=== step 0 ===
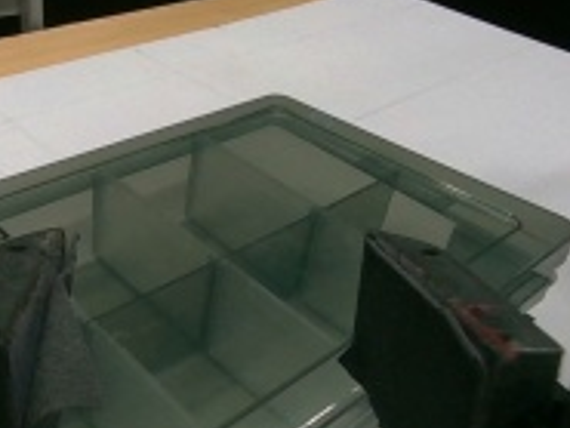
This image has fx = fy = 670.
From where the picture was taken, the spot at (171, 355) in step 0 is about 0.211 m away.
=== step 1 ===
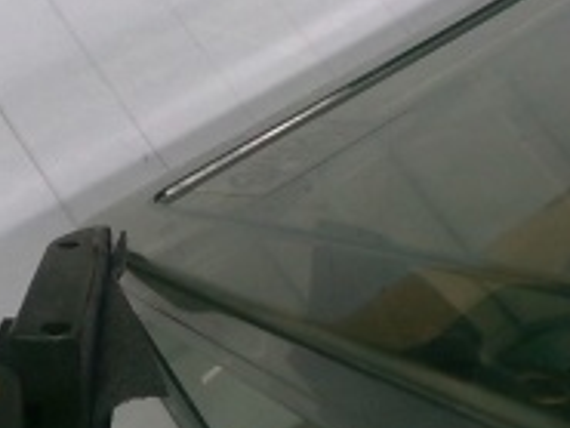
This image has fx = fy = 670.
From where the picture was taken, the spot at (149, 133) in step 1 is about 0.186 m away.
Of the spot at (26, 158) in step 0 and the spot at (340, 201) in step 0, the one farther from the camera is the spot at (26, 158) in step 0.
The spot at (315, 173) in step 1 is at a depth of 0.194 m.
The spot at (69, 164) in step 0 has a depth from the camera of 0.230 m.
